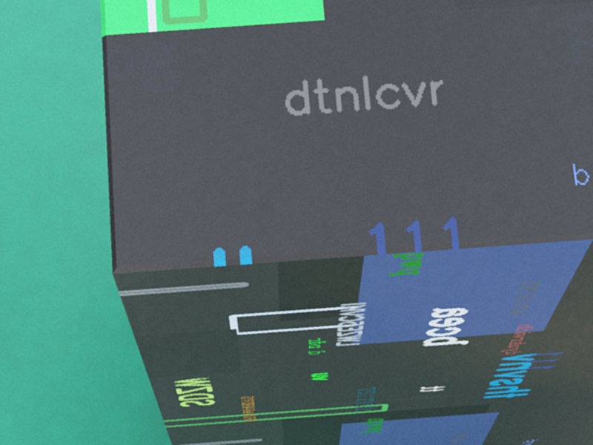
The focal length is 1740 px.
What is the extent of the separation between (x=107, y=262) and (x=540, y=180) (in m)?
0.32

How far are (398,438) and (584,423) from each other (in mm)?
46

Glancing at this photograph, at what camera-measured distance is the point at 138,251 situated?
10.95 inches

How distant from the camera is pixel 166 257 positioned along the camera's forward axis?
278 mm

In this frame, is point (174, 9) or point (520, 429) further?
point (520, 429)

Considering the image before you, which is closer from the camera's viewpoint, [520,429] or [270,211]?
[270,211]

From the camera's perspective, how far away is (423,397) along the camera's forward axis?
384 mm

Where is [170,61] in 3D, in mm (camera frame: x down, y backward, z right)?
(-27, -288, -21)

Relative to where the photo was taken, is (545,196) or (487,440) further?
(487,440)

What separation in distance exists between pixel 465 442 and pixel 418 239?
0.560ft

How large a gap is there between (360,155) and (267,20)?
0.03 meters

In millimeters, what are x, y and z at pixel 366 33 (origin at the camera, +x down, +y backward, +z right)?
(-31, -290, 12)

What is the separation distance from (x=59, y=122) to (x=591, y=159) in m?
0.34

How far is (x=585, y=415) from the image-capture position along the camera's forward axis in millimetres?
418

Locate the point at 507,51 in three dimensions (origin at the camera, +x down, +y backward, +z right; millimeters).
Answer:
(-28, -289, 35)

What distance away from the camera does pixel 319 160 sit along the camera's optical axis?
0.928 feet

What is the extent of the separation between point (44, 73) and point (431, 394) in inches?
10.62

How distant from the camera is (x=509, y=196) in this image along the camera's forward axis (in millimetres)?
281

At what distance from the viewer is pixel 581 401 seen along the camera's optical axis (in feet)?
1.32

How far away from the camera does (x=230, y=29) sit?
0.29 metres

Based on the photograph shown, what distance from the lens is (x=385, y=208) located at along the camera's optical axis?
0.920 ft
